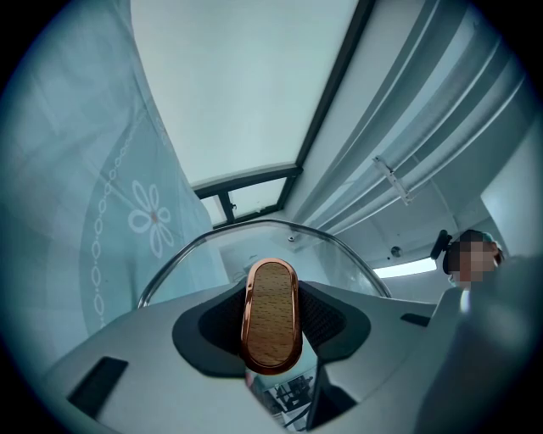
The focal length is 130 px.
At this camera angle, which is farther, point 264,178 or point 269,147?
point 264,178

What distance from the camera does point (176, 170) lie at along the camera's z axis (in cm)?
42.9

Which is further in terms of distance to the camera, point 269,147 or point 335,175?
point 335,175

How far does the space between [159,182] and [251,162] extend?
3.216 ft

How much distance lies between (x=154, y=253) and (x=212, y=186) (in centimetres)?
104.5

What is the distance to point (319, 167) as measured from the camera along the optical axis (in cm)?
117.2

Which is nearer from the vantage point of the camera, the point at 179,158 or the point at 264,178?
the point at 179,158

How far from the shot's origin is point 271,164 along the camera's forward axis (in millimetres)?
1267

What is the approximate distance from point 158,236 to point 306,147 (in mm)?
1359

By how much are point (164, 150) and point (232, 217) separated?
5.031ft

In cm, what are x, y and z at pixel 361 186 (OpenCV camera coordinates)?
(83.4, -29.5, 103.7)

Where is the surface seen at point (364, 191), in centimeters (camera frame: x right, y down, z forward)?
(87.4, -25.0, 104.1)

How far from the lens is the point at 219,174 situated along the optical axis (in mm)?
1094

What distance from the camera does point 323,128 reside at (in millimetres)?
953

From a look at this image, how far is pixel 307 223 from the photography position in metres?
2.13

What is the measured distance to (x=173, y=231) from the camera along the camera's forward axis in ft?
0.95

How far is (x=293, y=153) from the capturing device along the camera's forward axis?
4.108 ft
